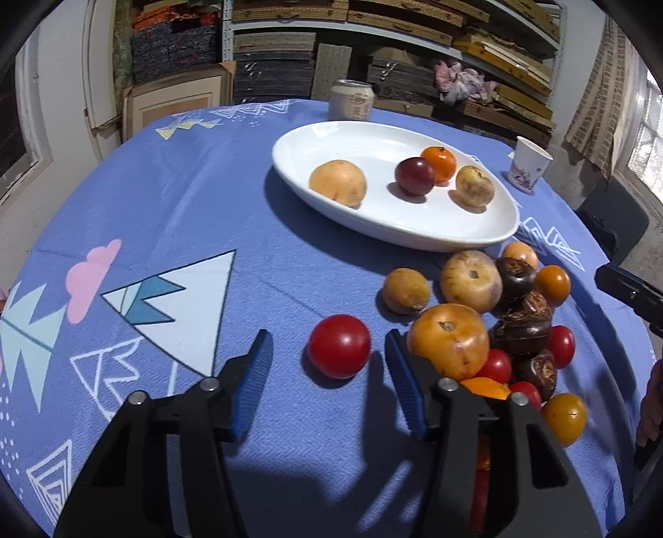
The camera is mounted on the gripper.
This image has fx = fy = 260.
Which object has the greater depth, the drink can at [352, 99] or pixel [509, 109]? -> pixel [509, 109]
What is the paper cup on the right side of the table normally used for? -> It is normally used for holding a drink.
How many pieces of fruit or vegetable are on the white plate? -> There are four on the plate.
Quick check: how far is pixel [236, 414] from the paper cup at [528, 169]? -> about 18.8 in
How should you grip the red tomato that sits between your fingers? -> Gently, so it doesn't get squashed.
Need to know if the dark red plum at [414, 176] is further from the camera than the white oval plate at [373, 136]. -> nope
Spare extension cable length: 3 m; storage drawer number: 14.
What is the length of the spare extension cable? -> 3 m
